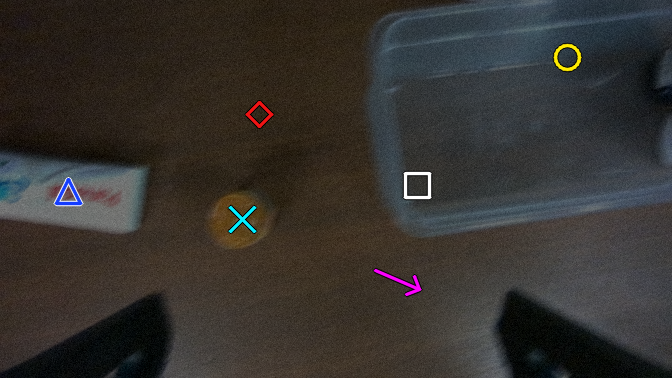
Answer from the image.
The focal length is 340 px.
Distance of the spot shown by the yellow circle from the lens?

12.0 inches

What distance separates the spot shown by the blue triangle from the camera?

9.9 inches

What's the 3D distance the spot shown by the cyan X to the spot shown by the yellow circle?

12.4 inches

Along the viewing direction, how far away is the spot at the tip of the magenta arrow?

11.6 inches

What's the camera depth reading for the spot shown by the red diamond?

11.5 inches

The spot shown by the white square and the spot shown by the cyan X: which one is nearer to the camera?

The spot shown by the cyan X

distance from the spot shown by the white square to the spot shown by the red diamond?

5.9 inches

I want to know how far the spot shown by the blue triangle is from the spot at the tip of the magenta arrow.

11.3 inches

